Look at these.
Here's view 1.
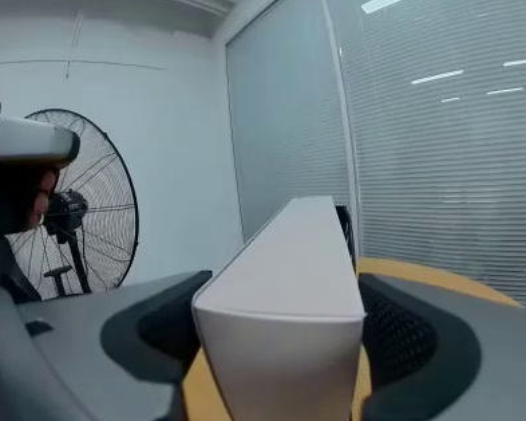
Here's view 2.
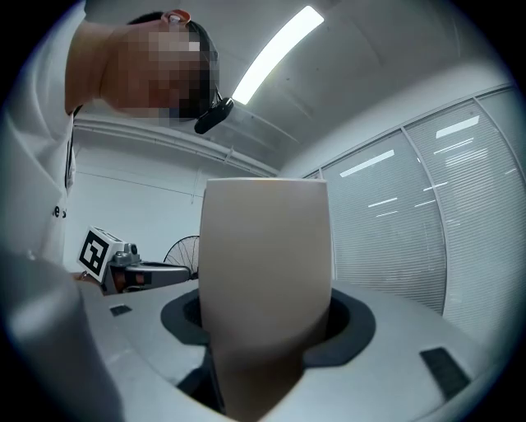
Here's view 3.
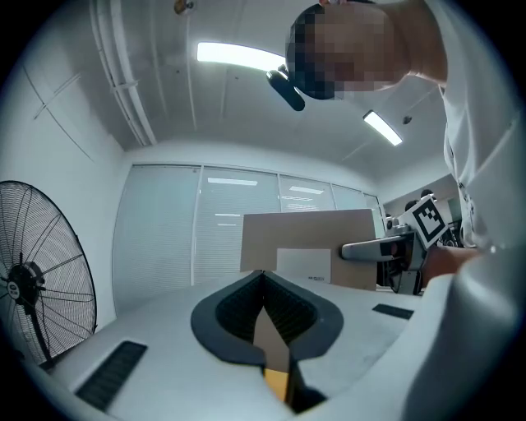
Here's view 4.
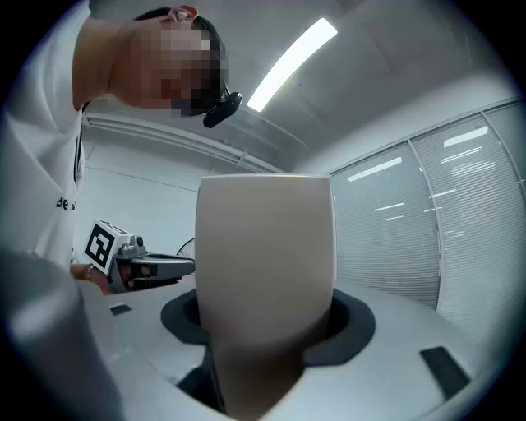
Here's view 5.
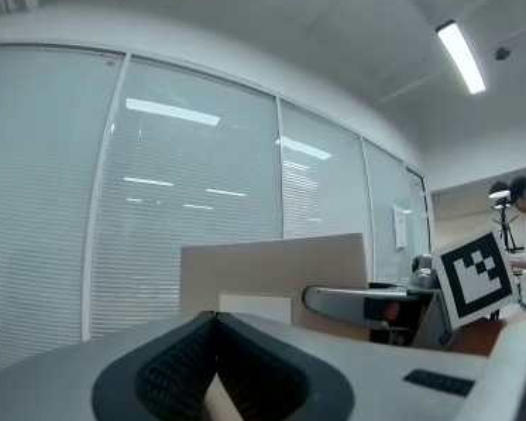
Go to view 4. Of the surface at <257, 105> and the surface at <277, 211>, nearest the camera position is the surface at <277, 211>.
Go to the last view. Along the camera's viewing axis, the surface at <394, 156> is 107.5 in out.
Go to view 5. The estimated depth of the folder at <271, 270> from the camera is 9.0 in.
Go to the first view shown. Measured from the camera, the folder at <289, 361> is 2.8 in away.
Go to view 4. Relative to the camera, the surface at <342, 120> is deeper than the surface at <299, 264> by 57.2 in.
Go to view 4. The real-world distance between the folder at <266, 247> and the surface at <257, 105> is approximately 68.9 in.
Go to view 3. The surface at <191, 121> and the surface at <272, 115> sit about 59.9 in from each other.
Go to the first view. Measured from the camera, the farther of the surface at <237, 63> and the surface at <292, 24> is the surface at <237, 63>.
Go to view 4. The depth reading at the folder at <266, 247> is 2.6 in.
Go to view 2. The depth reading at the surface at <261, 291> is 2.6 in.
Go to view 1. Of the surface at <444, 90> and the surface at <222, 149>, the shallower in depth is the surface at <444, 90>.
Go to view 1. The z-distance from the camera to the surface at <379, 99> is 30.5 in.
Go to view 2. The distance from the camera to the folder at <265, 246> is 2.6 in.
